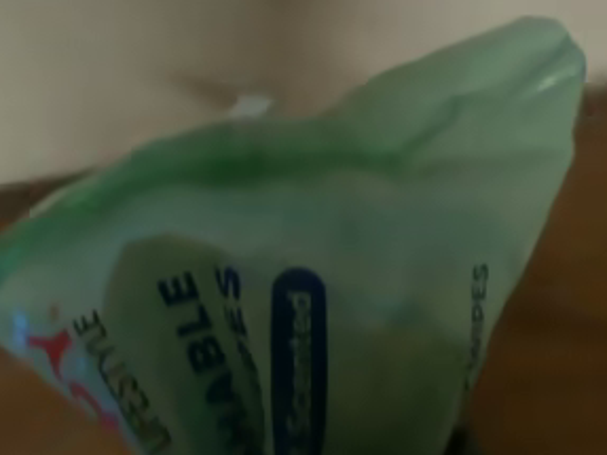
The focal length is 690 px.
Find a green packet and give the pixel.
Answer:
(322, 278)

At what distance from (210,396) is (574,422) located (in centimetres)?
22.1

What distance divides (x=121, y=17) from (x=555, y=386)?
0.197 meters

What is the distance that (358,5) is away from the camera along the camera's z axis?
223 mm

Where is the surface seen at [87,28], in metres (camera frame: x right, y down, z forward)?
(-0.063, -0.058, 0.197)

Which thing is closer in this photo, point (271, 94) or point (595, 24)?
point (271, 94)

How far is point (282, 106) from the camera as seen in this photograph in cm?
26.2

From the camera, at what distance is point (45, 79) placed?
0.210m

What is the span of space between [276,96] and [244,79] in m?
0.018

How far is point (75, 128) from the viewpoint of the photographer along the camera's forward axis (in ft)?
0.771

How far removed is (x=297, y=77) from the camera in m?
0.248

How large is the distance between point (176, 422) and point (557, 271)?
0.235m

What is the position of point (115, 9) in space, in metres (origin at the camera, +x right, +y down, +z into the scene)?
(-0.055, -0.063, 0.195)

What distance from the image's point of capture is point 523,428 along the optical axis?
0.814ft

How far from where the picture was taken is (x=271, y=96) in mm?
254

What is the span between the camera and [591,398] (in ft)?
0.838
